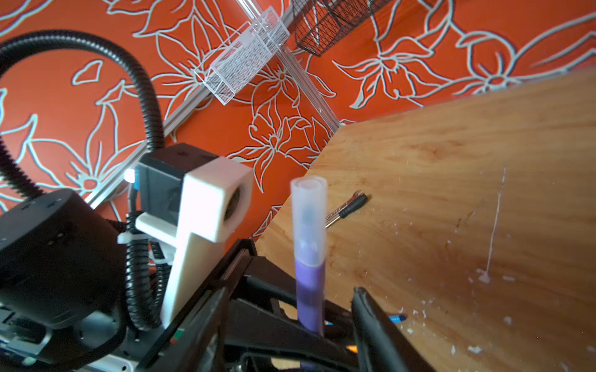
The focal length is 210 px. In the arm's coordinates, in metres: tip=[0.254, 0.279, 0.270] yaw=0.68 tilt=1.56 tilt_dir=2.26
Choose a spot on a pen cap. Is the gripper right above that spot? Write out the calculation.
Pen cap: at (309, 188)
Where the gripper would land: (316, 320)
Offset right in the image ≈ 0.037 m (as if seen from straight overhead; perspective puts the point's pixel left of the landing spot)
Offset up in the image ≈ 0.014 m
Image right, in the arm's axes = (cos(yaw), sin(yaw)) = (cos(0.68), sin(0.68)) = (0.778, 0.629)
Image up, in the arm's axes = (-sin(yaw), cos(yaw)) = (-0.629, 0.778)
Move = offset right × image right + offset up × image up = 0.037 × (0.778, 0.629) + 0.014 × (-0.629, 0.778) = (0.020, 0.034) m
New position = tip + move = (0.254, 0.279) + (0.020, 0.034) = (0.274, 0.313) m
Length of the move = √(0.020² + 0.034²) = 0.039 m
Lined up (within 0.02 m)? 0.039 ≥ 0.02, so no
